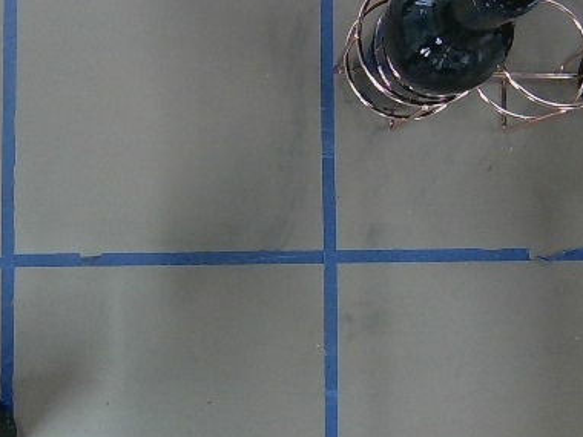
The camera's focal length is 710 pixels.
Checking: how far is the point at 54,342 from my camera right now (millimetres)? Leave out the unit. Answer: 535
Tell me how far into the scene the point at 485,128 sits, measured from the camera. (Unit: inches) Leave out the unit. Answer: 21.6
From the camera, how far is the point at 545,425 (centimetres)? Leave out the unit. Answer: 55.0
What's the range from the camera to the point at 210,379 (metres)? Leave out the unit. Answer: 0.540
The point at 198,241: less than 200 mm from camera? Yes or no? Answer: no
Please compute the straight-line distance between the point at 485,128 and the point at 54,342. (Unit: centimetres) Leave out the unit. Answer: 36.8
